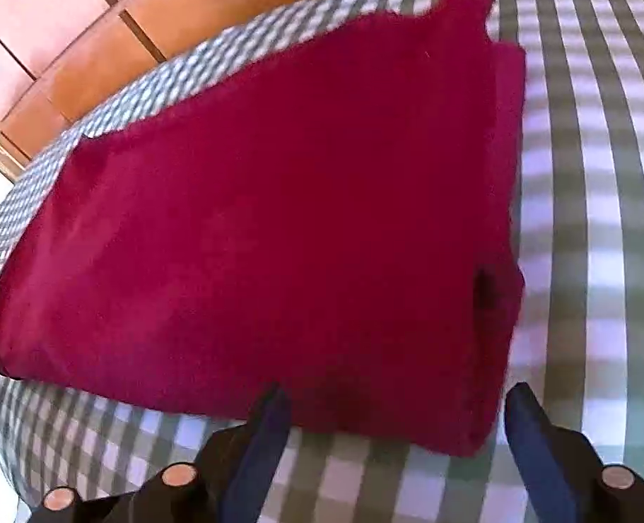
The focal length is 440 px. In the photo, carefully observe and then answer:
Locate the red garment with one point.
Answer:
[267,206]

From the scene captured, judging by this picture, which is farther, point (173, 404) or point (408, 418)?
point (173, 404)

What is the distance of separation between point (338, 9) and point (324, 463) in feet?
1.35

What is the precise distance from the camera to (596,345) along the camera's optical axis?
0.459 feet

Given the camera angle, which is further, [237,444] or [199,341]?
[199,341]

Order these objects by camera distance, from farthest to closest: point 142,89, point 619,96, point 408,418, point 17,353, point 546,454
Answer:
point 142,89 → point 17,353 → point 619,96 → point 408,418 → point 546,454

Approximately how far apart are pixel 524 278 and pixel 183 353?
6.46 inches

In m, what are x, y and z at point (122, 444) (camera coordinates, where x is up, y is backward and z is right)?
(-0.112, -0.242, -0.132)

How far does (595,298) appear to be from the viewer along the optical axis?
0.15 metres

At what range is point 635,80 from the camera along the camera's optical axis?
0.19 m

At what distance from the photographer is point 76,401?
290 mm

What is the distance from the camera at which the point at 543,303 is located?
0.16 metres

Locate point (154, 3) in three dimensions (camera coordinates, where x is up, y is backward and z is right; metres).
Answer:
(0.407, -0.573, -0.282)

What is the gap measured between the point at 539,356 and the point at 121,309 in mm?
235

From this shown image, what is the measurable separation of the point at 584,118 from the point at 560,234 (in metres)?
0.08

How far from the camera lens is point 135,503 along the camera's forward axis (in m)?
0.07

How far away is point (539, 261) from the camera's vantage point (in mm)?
170

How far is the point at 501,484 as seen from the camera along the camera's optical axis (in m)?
0.13
